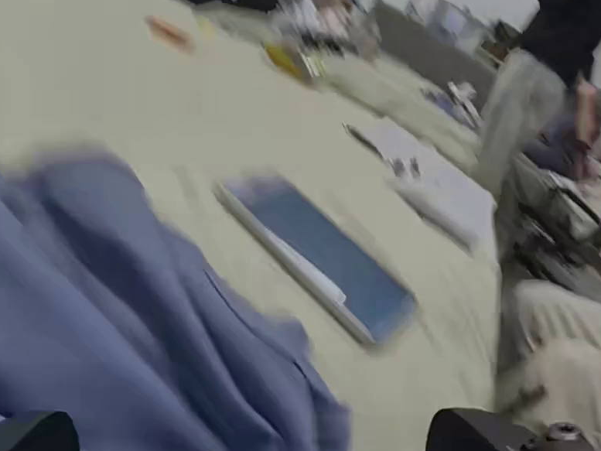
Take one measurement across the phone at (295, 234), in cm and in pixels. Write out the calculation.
Real size ≈ 15.6 cm
Endpoints: (237, 181), (397, 328)
Size in pixels = √((397 − 237)² + (328 − 181)²) = 217 px
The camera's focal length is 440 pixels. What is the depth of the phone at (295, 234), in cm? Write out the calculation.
Distance from the camera = focal length × real size / size in pixels = 440 × 15.6 / 217 = 31.6 cm
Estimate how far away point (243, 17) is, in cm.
175.3
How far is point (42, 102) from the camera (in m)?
0.320
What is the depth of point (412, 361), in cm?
26.5
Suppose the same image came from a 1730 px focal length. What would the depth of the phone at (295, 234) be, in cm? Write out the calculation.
Distance from the camera = focal length × real size / size in pixels = 1730 × 15.6 / 217 = 124.4 cm
